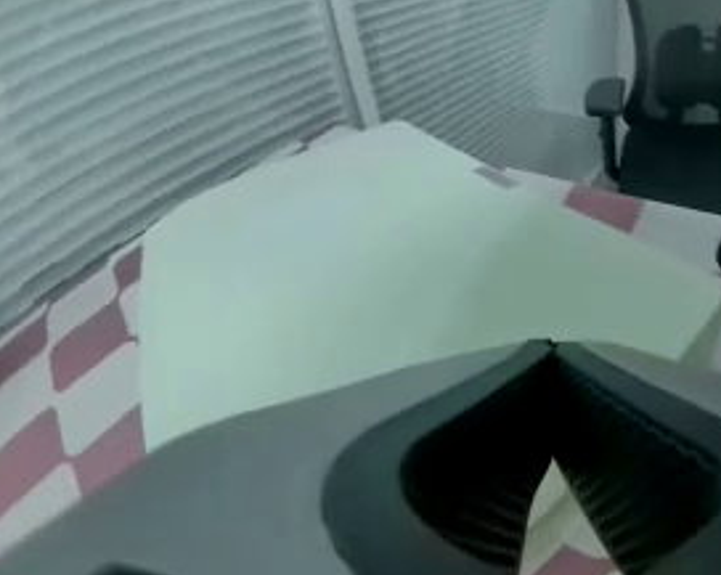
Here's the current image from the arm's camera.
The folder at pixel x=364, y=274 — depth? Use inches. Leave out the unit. 8.5
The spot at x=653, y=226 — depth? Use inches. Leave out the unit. 9.3
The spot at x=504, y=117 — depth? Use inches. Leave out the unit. 32.6
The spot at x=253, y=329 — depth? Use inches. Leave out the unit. 8.5
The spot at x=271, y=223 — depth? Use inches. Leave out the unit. 10.8
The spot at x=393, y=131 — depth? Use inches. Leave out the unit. 13.4
